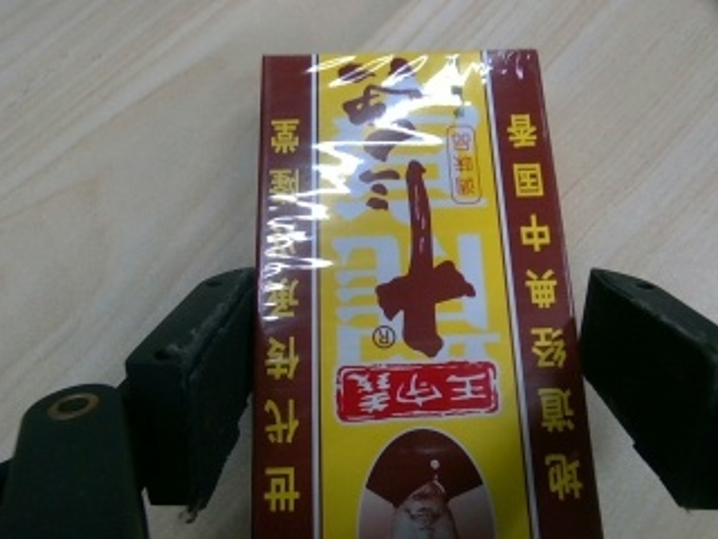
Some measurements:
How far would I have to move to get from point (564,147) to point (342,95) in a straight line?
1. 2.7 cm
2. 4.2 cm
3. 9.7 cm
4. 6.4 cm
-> 4
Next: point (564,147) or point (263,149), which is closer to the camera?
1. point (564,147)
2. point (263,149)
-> 2
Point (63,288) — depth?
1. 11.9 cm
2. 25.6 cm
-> 1
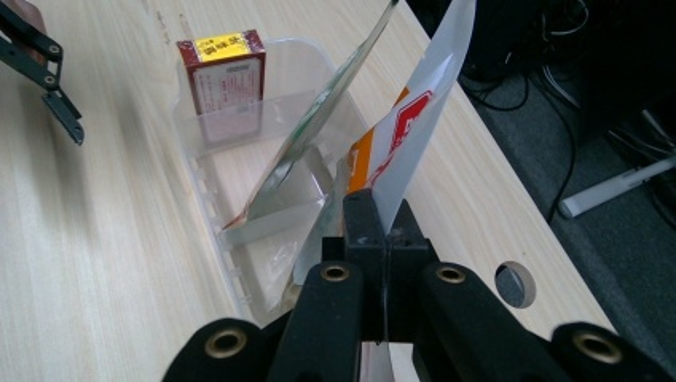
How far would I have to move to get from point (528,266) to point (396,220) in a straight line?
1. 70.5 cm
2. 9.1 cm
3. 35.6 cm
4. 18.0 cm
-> 3
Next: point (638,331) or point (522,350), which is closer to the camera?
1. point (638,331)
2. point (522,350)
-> 2
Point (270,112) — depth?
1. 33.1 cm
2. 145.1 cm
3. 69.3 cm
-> 1
